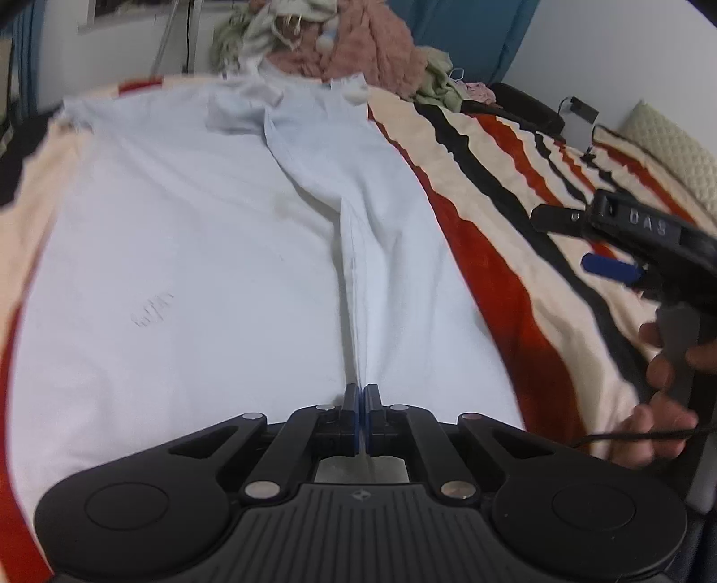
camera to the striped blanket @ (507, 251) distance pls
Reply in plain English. The striped blanket @ (507, 251) is at a depth of 37.1 centimeters.
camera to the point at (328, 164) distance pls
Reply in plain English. The point at (328, 164) is at a depth of 34.7 centimeters.
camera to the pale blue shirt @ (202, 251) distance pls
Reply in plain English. The pale blue shirt @ (202, 251) is at a depth of 23.3 centimeters.
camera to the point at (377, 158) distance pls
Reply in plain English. The point at (377, 158) is at a depth of 37.9 centimeters.
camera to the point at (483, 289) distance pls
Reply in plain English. The point at (483, 289) is at a depth of 31.0 centimeters.
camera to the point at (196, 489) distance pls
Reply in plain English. The point at (196, 489) is at a depth of 5.5 centimeters.
